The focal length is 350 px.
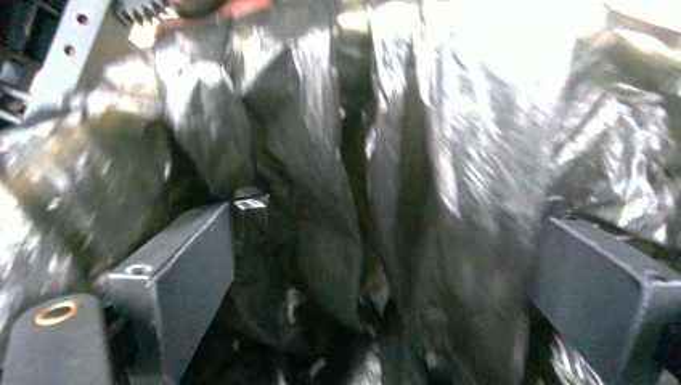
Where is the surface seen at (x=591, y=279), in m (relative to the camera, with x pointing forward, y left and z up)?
(0.072, -0.053, -0.018)

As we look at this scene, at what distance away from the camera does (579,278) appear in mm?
76

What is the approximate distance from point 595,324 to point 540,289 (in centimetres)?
1.7

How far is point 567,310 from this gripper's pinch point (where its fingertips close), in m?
0.06

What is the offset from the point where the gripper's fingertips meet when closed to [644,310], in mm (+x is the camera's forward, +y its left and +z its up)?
(-51, -46, -15)

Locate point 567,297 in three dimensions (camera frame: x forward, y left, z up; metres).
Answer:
(0.079, -0.052, -0.024)

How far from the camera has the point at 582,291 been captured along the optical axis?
2.95 inches

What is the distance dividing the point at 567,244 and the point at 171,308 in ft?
0.28

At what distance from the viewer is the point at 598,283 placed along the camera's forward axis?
0.07m

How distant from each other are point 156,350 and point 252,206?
0.04 metres

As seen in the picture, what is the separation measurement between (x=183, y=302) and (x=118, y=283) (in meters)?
0.01

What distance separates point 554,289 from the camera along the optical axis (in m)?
0.08

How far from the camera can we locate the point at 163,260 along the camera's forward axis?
67mm

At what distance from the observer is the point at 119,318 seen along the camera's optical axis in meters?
0.06

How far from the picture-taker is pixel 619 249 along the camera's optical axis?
70mm

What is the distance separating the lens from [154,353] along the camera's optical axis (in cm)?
6.5

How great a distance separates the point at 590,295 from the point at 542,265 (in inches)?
0.59

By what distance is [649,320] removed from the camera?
0.204 ft

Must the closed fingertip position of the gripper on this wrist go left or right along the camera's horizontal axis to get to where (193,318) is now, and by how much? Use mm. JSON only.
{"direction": "left", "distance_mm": 41}

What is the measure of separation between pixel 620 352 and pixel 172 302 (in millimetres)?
87

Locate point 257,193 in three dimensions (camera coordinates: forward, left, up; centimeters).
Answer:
(9.9, 2.3, 0.0)
